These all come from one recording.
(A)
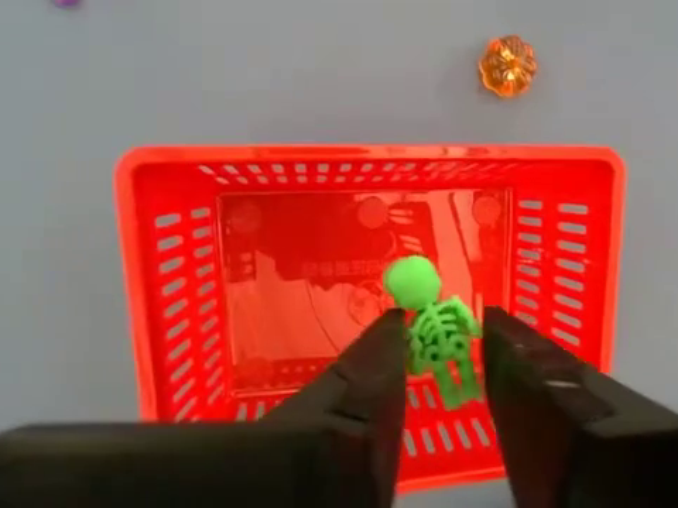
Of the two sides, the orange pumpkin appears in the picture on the right.
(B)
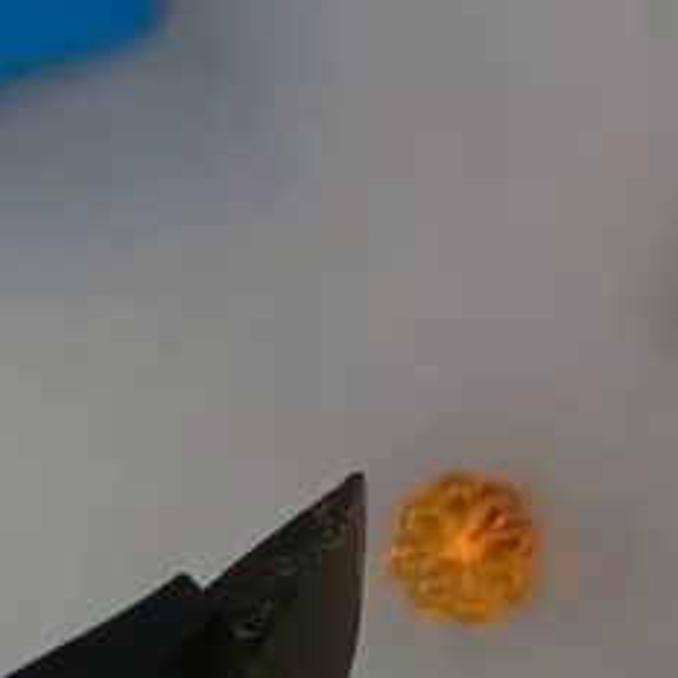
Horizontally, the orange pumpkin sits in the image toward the right.
